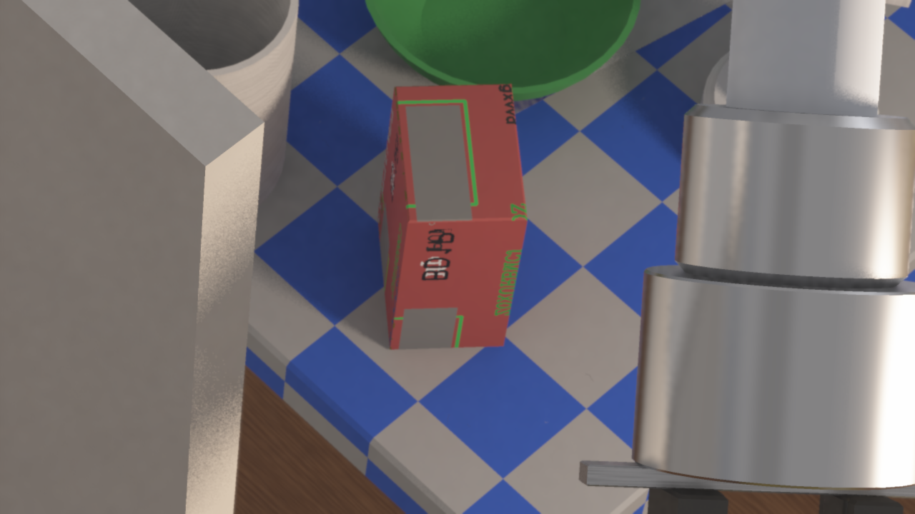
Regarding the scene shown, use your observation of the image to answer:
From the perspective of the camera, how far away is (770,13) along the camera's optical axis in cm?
101.7

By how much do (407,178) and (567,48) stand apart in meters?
0.171

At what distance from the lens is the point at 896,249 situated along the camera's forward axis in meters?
1.020

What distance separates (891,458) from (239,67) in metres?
0.469

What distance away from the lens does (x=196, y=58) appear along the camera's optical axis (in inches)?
60.38

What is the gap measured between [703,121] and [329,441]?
1.619 feet

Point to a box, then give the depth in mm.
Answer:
(451, 215), 1405 mm

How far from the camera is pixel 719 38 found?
1578 mm

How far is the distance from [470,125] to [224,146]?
50.8 cm

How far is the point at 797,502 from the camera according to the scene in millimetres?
2294

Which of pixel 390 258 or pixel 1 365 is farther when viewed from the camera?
pixel 390 258

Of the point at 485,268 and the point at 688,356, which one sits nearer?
the point at 688,356

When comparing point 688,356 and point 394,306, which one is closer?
point 688,356

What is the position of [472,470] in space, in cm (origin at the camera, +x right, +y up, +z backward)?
(0.6, -8.3, -145.4)

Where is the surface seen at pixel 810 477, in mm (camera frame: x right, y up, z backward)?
(95, -59, -1002)

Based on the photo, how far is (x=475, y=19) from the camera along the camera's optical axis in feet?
5.140

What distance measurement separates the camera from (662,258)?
4.972 feet

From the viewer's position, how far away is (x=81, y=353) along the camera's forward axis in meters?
1.056
